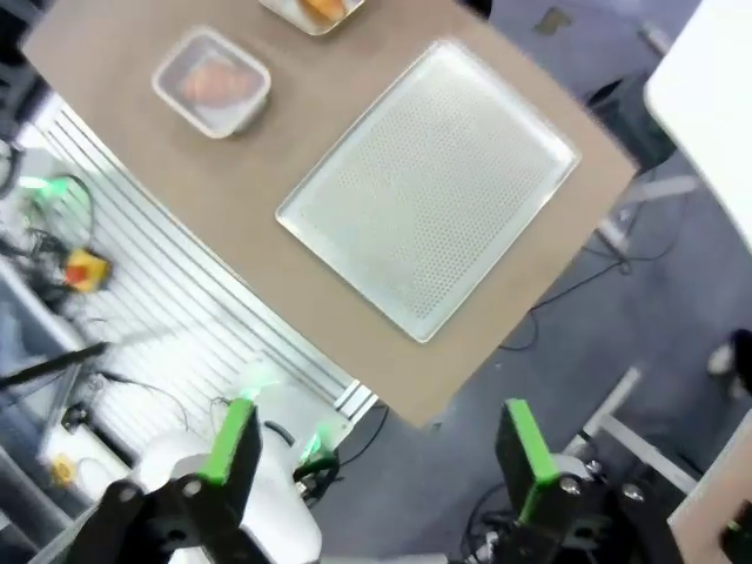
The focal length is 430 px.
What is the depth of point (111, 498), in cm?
7.7
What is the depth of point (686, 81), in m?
0.622
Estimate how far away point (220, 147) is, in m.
0.635
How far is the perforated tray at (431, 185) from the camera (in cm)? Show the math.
True size ≈ 30.7 cm
Edge pixels: (357, 122), (505, 251)
Size in pixels = sqrt((505 - 357)^2 + (251 - 122)^2) = 196 px
Depth = focal length * true size / size in pixels = 430 * 30.7 / 196 = 67.4 cm
